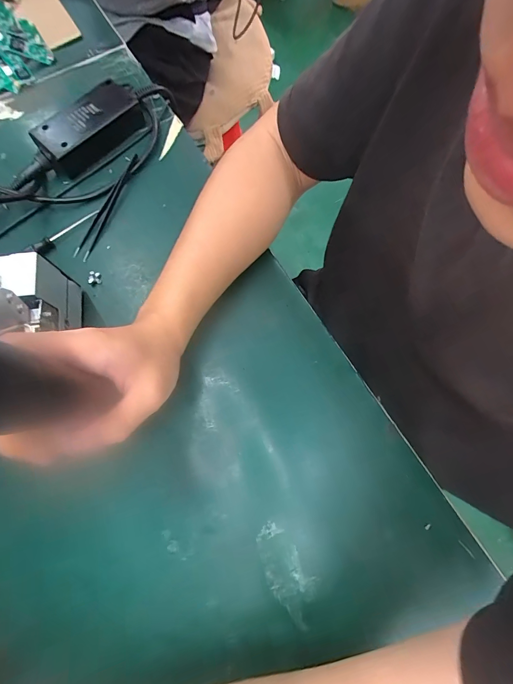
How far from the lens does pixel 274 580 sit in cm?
27.9

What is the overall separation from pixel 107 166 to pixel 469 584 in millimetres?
542

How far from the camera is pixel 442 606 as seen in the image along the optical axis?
0.891 feet

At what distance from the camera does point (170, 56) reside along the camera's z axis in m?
0.622

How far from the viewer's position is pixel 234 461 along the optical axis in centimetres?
31.1

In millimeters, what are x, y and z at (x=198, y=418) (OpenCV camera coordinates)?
(-55, 73, 312)

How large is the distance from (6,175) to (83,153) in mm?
93

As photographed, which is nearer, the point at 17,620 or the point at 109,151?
the point at 17,620

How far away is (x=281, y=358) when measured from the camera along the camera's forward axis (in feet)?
1.085

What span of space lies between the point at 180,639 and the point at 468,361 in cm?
31.7

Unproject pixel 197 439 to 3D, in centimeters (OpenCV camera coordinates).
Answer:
(-5.6, 9.3, 30.9)

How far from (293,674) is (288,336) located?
0.261 m

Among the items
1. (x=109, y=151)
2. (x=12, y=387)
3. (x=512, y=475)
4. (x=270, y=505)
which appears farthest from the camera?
(x=109, y=151)

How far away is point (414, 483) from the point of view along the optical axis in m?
0.304

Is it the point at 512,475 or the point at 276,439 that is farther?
the point at 276,439

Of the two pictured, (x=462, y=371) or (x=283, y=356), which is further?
(x=283, y=356)

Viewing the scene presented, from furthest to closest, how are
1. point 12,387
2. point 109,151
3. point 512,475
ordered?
point 109,151 → point 512,475 → point 12,387

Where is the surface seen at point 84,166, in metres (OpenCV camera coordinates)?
(-0.192, -0.196, 0.367)

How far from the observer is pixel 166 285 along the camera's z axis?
284mm

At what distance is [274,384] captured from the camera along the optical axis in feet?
1.077

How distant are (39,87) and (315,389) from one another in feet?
1.627

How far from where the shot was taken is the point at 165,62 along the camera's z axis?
2.031 feet

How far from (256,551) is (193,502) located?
0.070 m
